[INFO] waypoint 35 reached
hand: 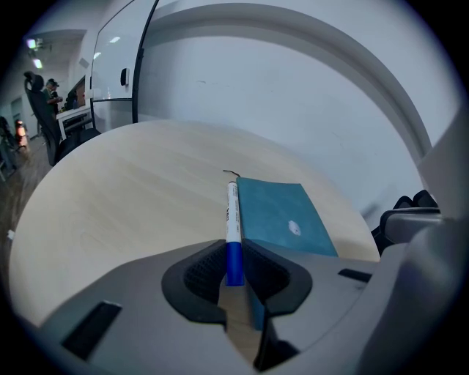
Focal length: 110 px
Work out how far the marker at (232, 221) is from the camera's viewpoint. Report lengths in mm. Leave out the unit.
133
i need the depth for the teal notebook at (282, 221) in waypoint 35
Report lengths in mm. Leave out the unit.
154
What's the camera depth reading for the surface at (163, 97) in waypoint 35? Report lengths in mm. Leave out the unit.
690
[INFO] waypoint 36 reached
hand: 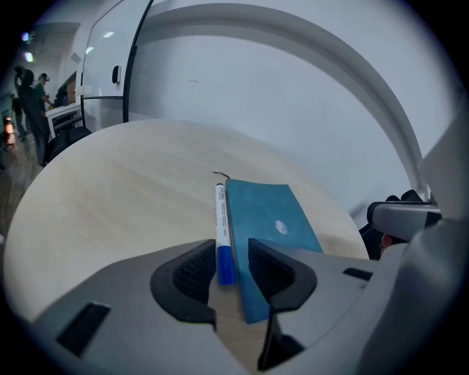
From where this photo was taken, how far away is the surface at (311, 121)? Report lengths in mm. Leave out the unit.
552
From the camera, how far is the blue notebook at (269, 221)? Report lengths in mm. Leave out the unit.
168
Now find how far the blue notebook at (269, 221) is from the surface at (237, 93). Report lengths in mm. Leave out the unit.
756
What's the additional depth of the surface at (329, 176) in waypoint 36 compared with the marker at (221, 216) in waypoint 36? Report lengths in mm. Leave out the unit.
545
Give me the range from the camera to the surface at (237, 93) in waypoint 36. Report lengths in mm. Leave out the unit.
570
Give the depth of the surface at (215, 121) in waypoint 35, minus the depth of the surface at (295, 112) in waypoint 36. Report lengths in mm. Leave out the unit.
164
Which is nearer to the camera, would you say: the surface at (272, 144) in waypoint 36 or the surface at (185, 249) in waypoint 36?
surface at (185, 249) in waypoint 36
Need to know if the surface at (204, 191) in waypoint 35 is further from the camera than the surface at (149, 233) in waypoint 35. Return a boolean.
true
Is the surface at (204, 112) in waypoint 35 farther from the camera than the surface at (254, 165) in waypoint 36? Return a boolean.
true
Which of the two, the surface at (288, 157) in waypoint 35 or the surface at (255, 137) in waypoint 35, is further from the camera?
surface at (255, 137) in waypoint 35
